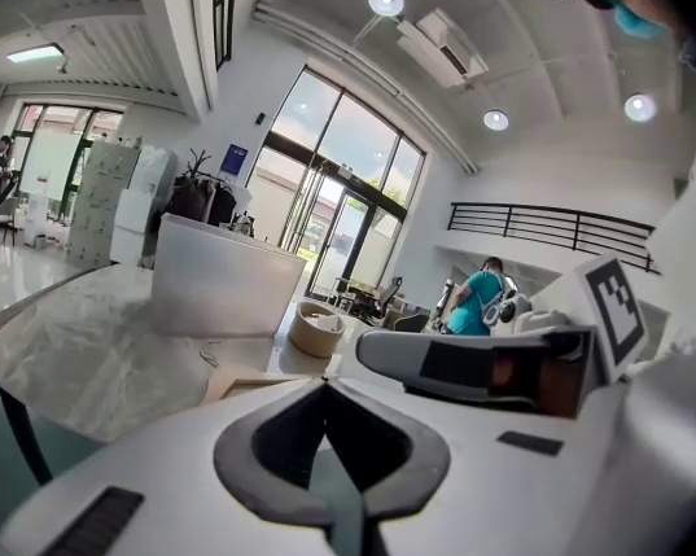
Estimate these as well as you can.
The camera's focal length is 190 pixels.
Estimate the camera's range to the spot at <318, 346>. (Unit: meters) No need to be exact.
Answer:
Around 0.51m
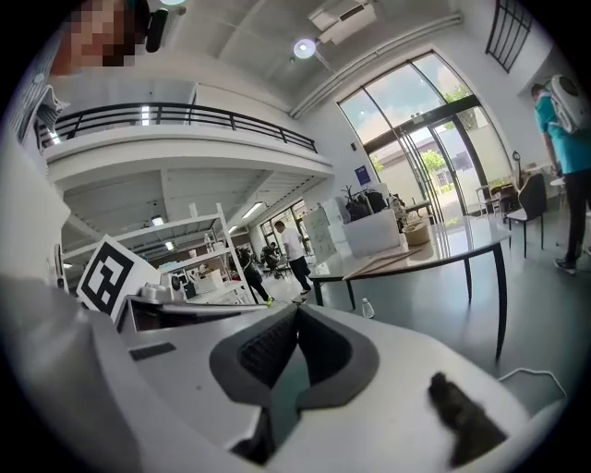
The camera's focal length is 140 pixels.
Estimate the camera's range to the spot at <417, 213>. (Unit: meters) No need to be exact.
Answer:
Around 2.75m
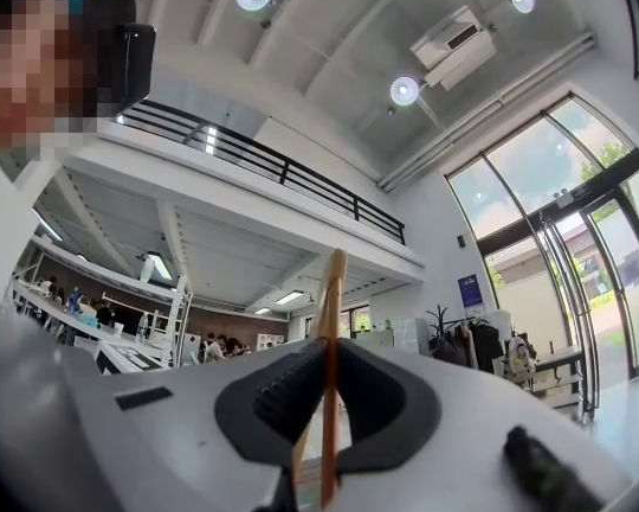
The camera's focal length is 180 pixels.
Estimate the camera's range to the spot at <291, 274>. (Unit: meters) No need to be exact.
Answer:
Around 3.06m
